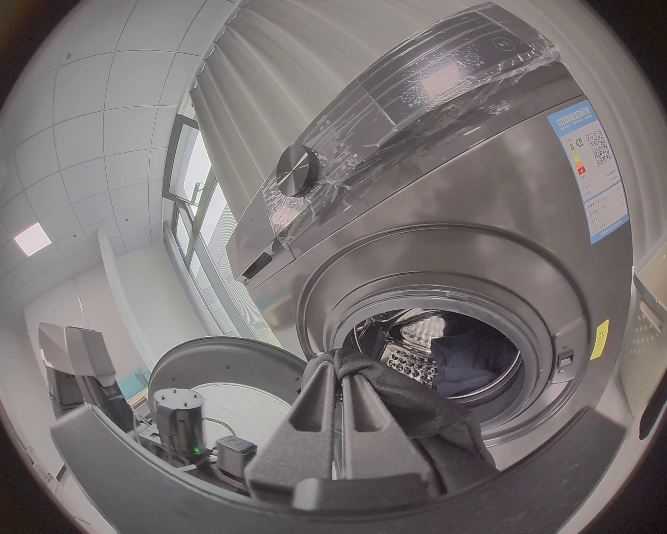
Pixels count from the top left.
How far do you reckon the surface at <409, 151> is from the surface at <459, 263> (inches)? Just the number.
Answer:
4.3
What is the Euclidean distance between the surface at <283, 226> and the surface at <310, 163> (inches)? Just the number.
Answer:
3.5
What's the range from the camera to the surface at <459, 263> (inches)? Just the number.
Answer:
5.8
